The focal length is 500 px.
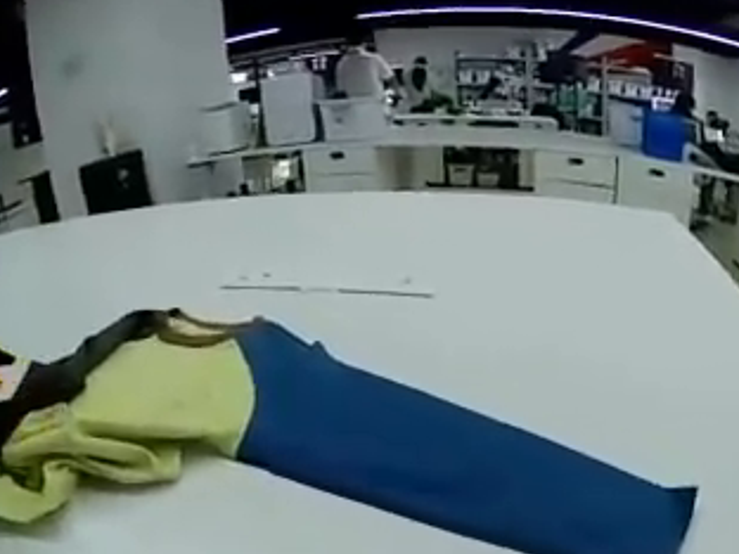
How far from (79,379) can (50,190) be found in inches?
136.64

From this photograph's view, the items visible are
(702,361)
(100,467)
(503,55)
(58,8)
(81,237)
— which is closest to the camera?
(100,467)

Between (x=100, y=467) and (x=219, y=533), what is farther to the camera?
(x=100, y=467)

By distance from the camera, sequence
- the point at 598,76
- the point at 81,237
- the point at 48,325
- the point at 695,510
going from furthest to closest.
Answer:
the point at 598,76
the point at 81,237
the point at 48,325
the point at 695,510

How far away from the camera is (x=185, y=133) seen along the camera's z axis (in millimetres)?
2993

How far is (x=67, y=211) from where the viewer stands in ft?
9.796

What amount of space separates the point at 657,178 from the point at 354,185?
1486 millimetres

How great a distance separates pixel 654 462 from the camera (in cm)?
29.8

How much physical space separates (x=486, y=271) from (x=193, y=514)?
49.4 centimetres

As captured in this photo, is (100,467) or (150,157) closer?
(100,467)

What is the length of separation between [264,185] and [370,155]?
4.222 feet

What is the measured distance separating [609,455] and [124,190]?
2.851 m

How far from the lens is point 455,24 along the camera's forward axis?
6012 millimetres

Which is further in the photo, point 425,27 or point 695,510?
point 425,27

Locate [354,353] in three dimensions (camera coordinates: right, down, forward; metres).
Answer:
(-0.014, 0.073, 0.469)

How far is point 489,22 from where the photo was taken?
5.955m

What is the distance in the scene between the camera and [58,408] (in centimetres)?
32.7

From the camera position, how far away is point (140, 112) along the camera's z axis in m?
2.686

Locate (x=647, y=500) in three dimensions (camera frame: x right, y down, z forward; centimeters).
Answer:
(18.1, 13.2, 26.0)

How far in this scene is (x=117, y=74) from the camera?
104.10 inches

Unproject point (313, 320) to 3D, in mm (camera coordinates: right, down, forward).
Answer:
(-61, 48, 546)

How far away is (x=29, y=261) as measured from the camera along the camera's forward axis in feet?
3.423

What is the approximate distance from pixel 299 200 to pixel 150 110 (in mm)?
2117
